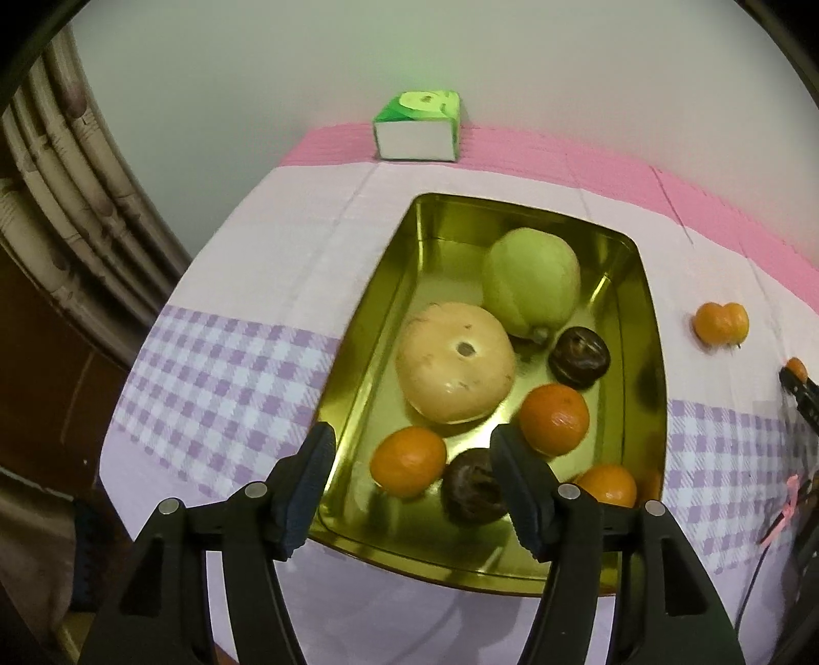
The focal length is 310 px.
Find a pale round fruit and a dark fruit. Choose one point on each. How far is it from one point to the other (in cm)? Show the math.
Pale round fruit: at (454, 368), depth ~ 14.5 cm
Dark fruit: at (474, 492), depth ~ 13.7 cm
Offset in the image plane ~ 6.1 cm
Depth offset = 14.5 - 13.7 = 0.8 cm
Straight-line distance = sqrt(offset in the image plane**2 + depth offset**2) = sqrt(6.1**2 + 0.8**2) = 6.2 cm
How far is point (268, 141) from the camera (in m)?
0.467
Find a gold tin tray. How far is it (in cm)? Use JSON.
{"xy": [648, 317], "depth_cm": 15.7}
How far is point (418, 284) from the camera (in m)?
0.233
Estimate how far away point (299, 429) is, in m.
0.185
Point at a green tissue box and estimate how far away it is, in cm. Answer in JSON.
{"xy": [417, 125], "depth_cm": 29.3}
